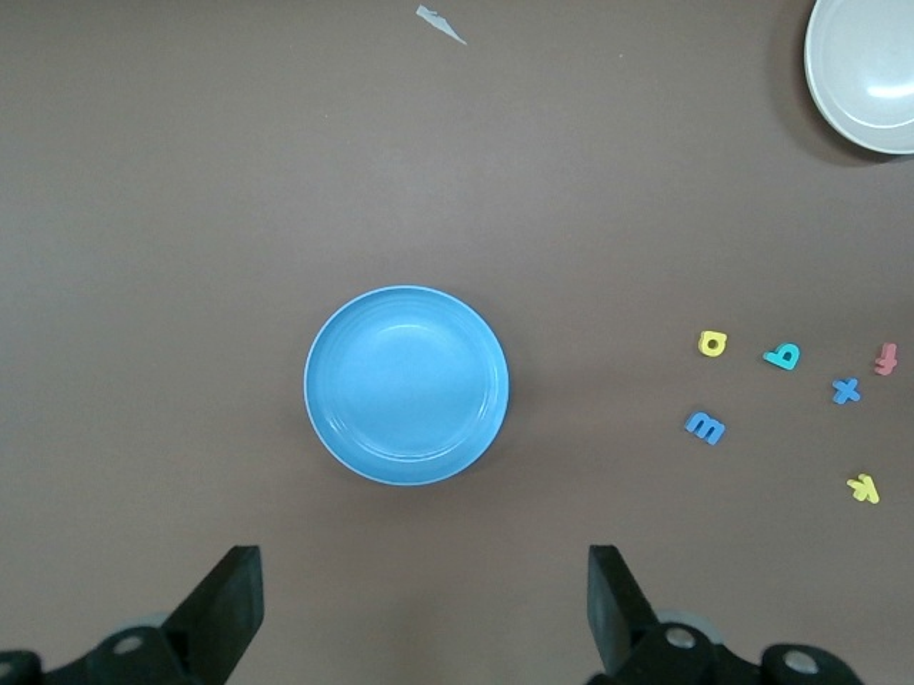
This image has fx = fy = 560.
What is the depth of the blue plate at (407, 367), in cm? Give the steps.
Physical span ≈ 19.6 cm
Opposite edges: (304, 385), (507, 385)
Span in the image = 507 - 304 = 203 px
Distance from the camera = focal length × physical span / span in the image = 560 × 19.6 / 203 = 54.1 cm
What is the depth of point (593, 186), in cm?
53.8
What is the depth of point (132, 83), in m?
0.52
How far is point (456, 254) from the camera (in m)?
0.54
